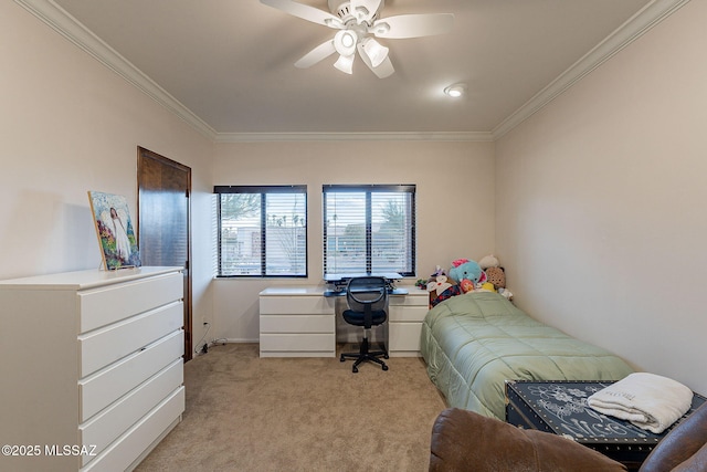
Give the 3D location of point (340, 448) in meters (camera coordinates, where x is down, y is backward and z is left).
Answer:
(1.43, -1.93, 0.09)

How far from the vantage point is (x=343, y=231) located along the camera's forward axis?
3867mm

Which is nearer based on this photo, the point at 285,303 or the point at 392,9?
the point at 392,9

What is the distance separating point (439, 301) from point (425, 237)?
2.79 ft

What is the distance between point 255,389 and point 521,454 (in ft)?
7.72

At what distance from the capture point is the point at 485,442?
3.14 feet

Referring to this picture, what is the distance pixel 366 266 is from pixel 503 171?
2114 mm

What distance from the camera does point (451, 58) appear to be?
2.13m

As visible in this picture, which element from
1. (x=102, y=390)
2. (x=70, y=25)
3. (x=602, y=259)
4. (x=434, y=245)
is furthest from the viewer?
(x=434, y=245)

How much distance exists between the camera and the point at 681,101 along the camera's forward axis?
1.56 metres

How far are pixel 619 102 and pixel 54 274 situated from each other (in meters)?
3.69

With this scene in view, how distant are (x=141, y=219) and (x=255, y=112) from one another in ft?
5.00

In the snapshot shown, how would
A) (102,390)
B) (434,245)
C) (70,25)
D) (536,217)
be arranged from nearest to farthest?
(102,390)
(70,25)
(536,217)
(434,245)

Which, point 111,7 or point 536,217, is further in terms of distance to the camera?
point 536,217

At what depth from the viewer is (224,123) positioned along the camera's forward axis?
11.0 ft

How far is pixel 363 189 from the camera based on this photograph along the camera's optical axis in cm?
382

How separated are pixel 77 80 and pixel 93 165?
0.54 m

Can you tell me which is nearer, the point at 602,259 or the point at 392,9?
the point at 392,9

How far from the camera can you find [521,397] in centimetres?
154

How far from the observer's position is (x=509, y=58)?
2.13m

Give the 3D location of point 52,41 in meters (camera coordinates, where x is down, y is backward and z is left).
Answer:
(-1.15, -1.70, 1.78)

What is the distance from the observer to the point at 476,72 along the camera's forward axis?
2.33 metres

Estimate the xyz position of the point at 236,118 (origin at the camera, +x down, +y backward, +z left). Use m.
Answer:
(-1.32, -3.24, 1.31)
